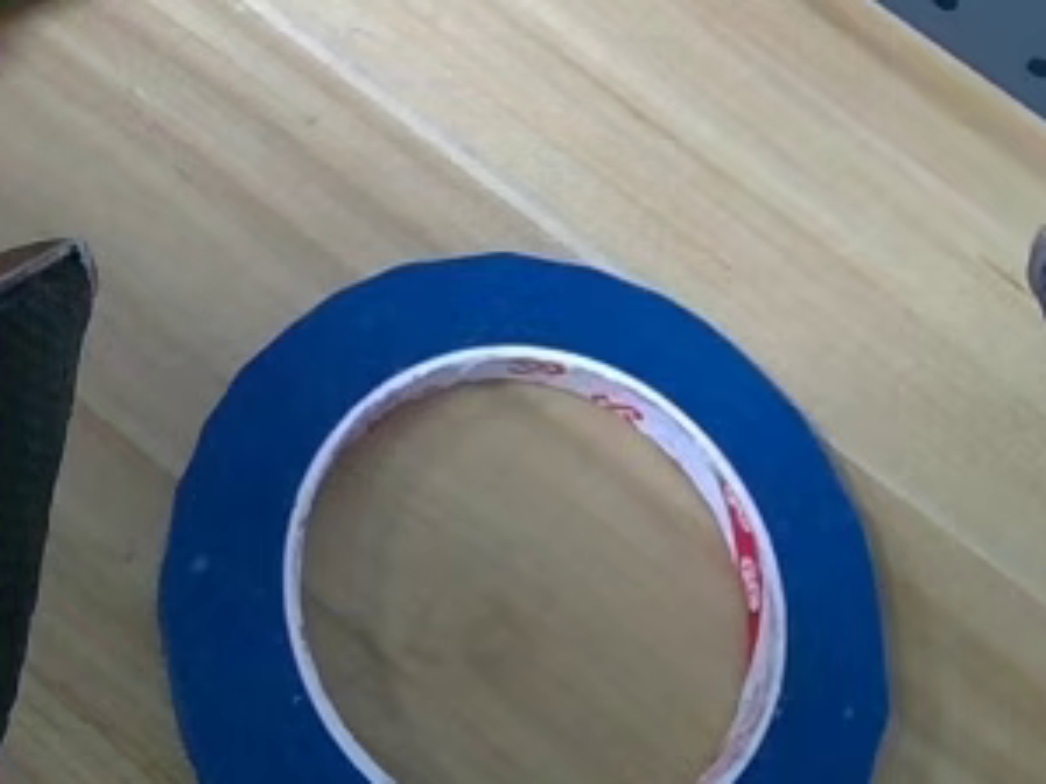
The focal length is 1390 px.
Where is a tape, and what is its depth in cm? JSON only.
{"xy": [523, 666], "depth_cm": 21.7}
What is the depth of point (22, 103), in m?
0.245
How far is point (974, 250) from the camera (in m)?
0.271
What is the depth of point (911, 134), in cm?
28.3
